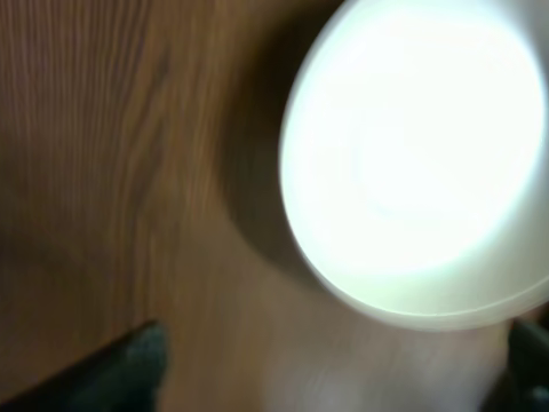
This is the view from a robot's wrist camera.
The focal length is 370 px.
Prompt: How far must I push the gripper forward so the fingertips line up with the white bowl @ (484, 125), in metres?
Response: 0.164

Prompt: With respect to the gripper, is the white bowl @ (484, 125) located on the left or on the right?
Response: right

